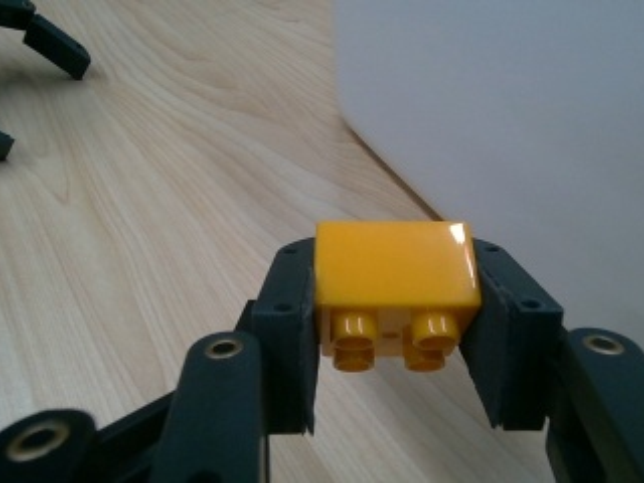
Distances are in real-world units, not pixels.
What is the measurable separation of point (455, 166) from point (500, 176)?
0.026 meters

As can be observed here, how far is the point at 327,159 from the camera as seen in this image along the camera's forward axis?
26.6cm

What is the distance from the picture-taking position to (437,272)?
0.289 feet

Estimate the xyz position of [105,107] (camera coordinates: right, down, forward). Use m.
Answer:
(-0.147, -0.091, 0.308)

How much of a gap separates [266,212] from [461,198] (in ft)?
0.338

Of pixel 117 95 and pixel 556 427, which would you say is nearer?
pixel 556 427

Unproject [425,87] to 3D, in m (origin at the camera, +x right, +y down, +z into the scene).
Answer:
(0.044, -0.065, 0.182)

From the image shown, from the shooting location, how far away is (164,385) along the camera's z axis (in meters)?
0.179

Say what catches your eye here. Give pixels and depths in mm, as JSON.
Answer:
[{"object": "white bin", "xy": [572, 131], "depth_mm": 127}]

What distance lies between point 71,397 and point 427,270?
15.9 centimetres

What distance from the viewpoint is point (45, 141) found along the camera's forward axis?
0.285m

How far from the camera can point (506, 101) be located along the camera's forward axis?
0.477 feet

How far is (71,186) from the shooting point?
25.7 cm

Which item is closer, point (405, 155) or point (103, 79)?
point (405, 155)

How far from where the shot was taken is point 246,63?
34.2 centimetres

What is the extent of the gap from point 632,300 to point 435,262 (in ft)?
0.302

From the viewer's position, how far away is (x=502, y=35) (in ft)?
0.442
